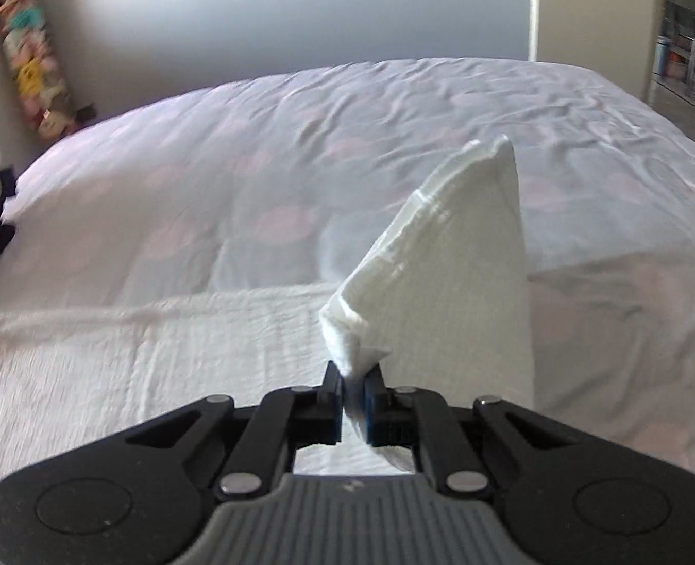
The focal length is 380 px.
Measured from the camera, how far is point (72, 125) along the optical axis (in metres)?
1.54

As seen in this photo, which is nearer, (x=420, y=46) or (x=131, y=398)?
(x=131, y=398)

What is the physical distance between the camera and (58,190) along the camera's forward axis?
2.041ft

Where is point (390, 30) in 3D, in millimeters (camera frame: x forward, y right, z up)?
(1406, 181, 1087)

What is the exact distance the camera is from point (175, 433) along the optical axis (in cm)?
7.4

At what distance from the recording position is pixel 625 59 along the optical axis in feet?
4.28

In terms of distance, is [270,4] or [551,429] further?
[270,4]

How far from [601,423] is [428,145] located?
0.42 metres

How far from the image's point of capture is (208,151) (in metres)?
0.60

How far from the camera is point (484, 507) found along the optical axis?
4.9 centimetres

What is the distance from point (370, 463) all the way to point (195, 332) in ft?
0.62

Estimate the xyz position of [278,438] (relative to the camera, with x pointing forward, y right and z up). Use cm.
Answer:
(7.2, -1.4, -3.1)

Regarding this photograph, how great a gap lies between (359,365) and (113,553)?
98mm

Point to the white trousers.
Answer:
(455, 262)

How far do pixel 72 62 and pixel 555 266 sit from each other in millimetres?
2255

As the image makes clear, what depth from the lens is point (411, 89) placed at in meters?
0.70

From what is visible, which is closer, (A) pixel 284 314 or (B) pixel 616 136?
(A) pixel 284 314

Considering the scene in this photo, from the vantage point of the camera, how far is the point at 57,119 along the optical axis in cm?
143.2
